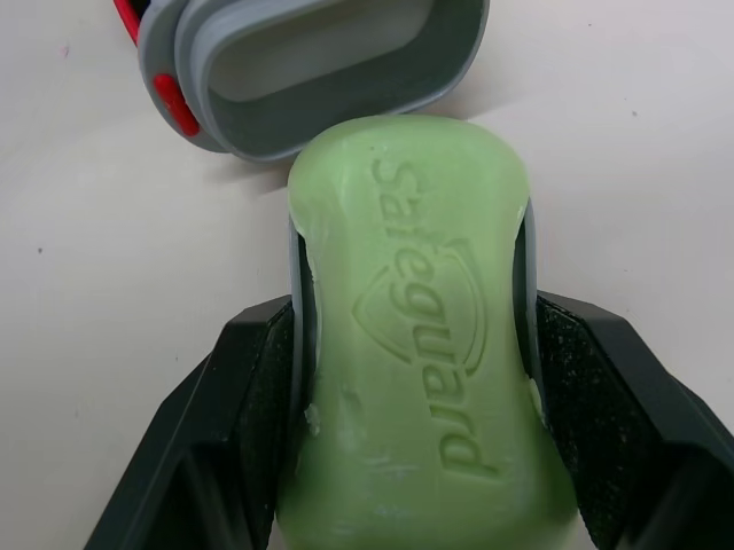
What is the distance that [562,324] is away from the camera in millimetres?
75

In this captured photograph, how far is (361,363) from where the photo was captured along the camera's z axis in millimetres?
74

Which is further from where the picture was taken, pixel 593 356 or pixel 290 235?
pixel 290 235

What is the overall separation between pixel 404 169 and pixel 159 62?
0.050 meters

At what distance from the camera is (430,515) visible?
0.066 metres

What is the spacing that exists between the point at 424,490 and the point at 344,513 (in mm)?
13

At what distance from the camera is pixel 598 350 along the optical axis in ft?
0.218

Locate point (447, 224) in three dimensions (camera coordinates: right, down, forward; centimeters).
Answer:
(1.4, -0.9, 8.1)

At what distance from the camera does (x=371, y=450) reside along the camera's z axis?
0.069 m

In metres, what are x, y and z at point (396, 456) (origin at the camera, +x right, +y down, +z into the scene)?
(0.004, 0.028, 0.069)

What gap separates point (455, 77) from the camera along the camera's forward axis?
0.344ft

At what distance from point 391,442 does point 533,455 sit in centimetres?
2.3

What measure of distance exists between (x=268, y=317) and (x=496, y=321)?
3.9cm

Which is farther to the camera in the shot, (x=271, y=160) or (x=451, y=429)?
(x=271, y=160)

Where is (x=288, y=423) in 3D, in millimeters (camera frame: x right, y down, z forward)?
(-14, 25, 75)

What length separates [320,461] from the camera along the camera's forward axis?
0.071 m

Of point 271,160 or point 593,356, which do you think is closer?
point 593,356

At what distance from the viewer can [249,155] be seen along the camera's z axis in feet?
0.331

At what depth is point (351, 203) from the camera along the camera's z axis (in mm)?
81

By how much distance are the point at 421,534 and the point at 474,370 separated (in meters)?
0.026

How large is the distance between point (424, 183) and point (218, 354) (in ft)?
0.154
